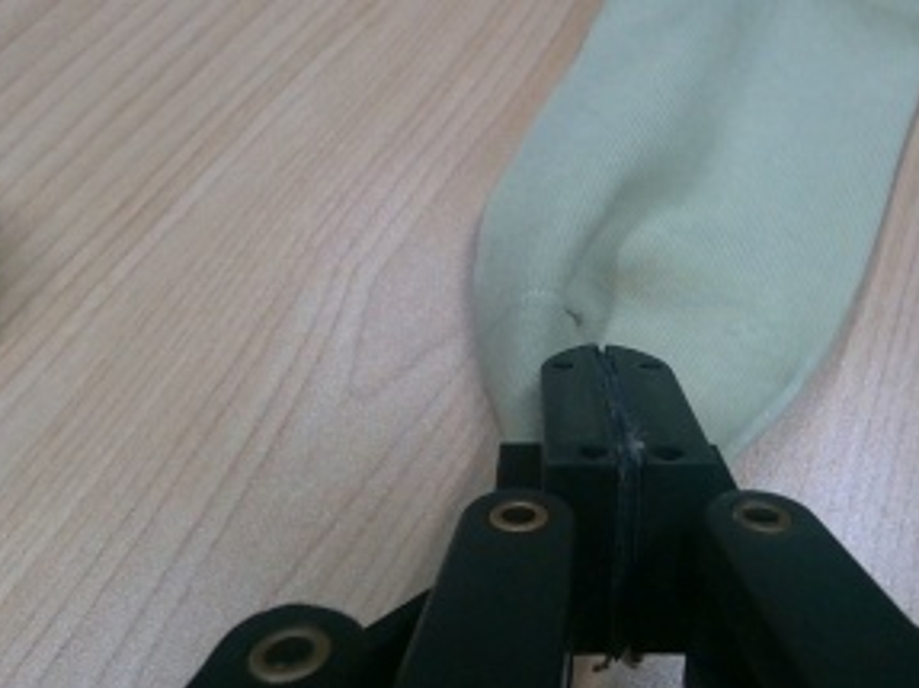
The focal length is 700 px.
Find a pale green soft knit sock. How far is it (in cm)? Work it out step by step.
Location: (683, 216)
Edge pixels: (545, 109), (863, 274)
Size in the image = √((863 - 545)² + (274 - 109)²) = 358 px
Physical size ≈ 7.2 cm
Distance from the camera = focal length × physical size / size in the image = 700 × 7.2 / 358 = 14.1 cm
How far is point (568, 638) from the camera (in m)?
0.059
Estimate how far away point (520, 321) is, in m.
0.104
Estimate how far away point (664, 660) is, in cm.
9.7
